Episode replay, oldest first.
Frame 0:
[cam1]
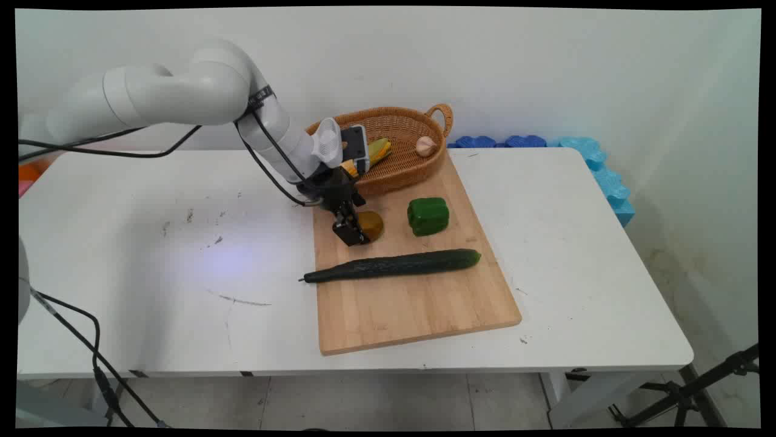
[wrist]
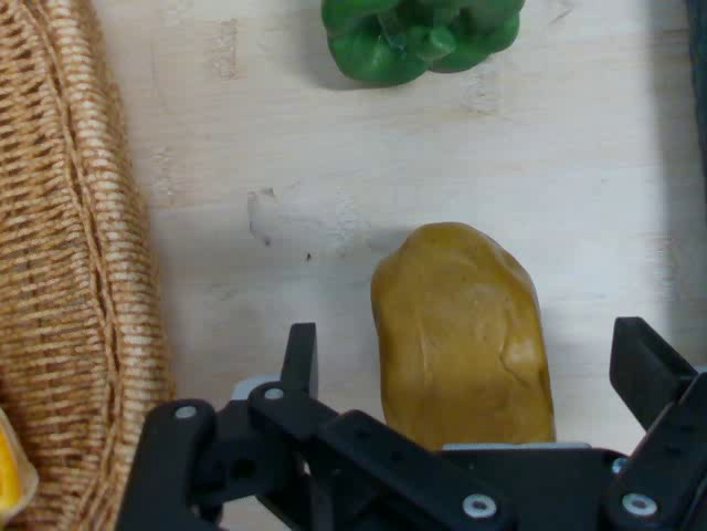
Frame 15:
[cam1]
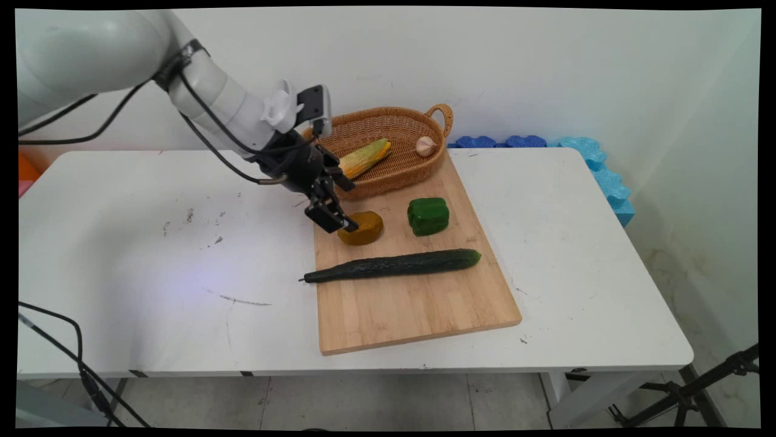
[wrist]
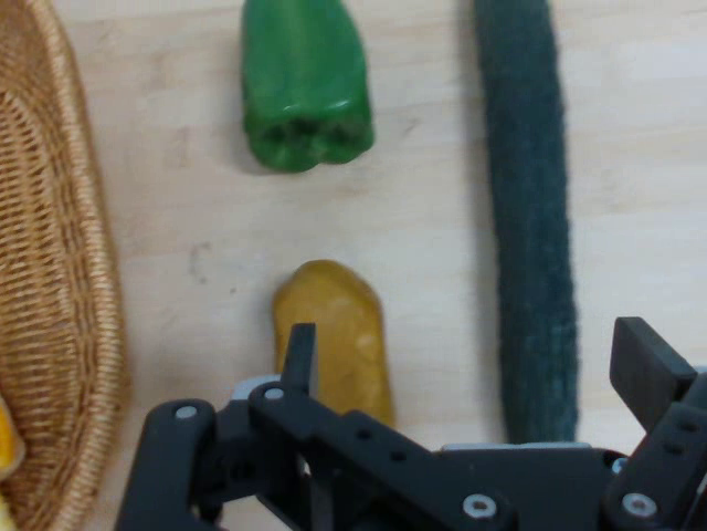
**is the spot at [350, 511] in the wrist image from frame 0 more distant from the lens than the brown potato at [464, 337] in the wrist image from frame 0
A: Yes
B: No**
B: No

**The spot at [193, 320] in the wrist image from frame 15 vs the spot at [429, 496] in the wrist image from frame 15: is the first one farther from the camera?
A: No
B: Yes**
B: Yes

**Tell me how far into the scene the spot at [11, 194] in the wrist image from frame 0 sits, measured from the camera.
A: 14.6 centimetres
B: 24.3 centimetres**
B: 24.3 centimetres

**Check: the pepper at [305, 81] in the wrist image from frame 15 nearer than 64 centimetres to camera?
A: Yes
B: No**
A: Yes

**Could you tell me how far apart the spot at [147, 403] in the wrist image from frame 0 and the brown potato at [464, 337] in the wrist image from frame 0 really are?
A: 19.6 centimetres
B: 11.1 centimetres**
B: 11.1 centimetres

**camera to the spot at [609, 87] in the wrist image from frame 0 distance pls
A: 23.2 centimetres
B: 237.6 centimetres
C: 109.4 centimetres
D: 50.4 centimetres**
A: 23.2 centimetres

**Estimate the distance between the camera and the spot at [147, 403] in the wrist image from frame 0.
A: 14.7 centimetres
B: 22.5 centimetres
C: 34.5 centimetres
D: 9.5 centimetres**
B: 22.5 centimetres

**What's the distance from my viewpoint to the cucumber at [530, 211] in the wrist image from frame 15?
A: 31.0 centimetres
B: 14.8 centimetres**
A: 31.0 centimetres

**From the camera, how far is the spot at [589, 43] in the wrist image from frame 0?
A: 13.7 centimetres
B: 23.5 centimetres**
B: 23.5 centimetres

